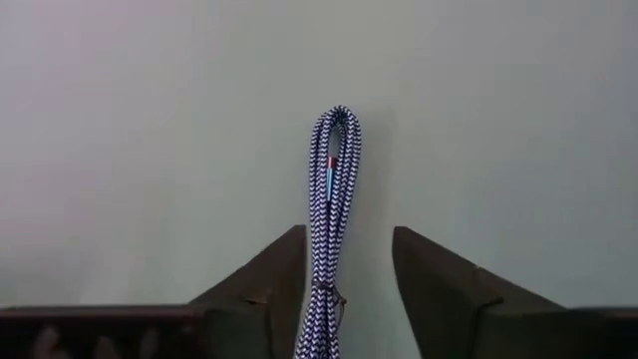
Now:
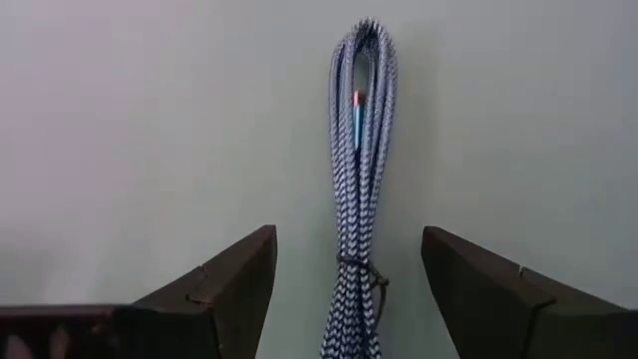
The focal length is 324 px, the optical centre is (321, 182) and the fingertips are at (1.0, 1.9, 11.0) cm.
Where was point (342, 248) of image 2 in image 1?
[315, 272]
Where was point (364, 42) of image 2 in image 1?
[338, 120]
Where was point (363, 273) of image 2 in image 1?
[329, 294]
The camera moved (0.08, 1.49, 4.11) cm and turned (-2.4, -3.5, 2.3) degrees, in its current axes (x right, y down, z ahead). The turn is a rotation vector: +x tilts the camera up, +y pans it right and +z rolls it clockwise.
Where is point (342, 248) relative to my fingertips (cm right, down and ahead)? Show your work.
Match in image 1: (315, 272)
Lens distortion: small
Corrected for the turn = (315, 272) rotated by (2.4, 3.5, -2.3) degrees = (338, 257)
Shift in y = 257 - 248 = 9 px, too small to triangulate
Depth by eye ≈ 11.0 cm
Right of the camera = (x - centre x) · depth / focal length = (342 - 321) · 11.0 / 324 = 0.7 cm
Down from the camera = (y - centre y) · depth / focal length = (248 - 182) · 11.0 / 324 = 2.2 cm
From the fingertips = (right, down, depth) - fingertips = (0.7, 2.2, 11.0) - (1.0, 1.9, 11.0) = (-0.3, 0.3, 0.0) cm
Would closing now pinch that exact spot? yes
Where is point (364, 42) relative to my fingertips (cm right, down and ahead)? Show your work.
Match in image 1: (338, 120)
Lens distortion: small
Corrected for the turn = (338, 120) rotated by (2.4, 3.5, -2.3) degrees = (355, 104)
Shift in y = 104 - 42 = 62 px
Pixels from centre = 104 - 182 = -78 px
Depth = (focal length · move down - pixels from centre · move ahead) / shift = (324 · 1.49 - (-78) · 4.11) / 62 = (482.76 - (-320.58)) / 62 = 803.34 / 62 = 13.0 cm
Right of the camera = (x - centre x) · depth / focal length = (364 - 321) · 13.0 / 324 = 1.7 cm
Down from the camera = (y - centre y) · depth / focal length = (42 - 182) · 13.0 / 324 = -5.6 cm
From the fingertips = (right, down, depth) - fingertips = (1.7, -5.6, 13.0) - (1.0, 1.9, 11.0) = (0.7, -7.5, 2.0) cm
Would closing now pinch that exact spot? no
